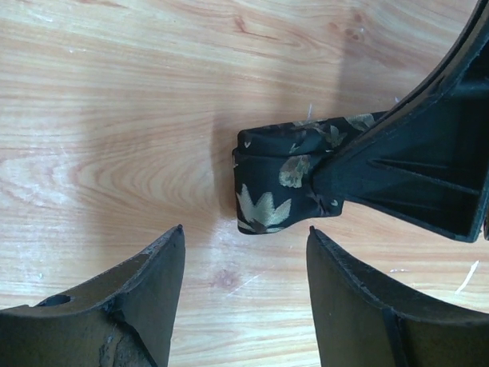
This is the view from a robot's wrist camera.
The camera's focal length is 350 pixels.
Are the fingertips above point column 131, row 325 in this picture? yes
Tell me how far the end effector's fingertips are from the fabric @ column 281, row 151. approx 46 millimetres
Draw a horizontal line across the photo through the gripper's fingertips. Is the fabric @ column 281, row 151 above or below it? above
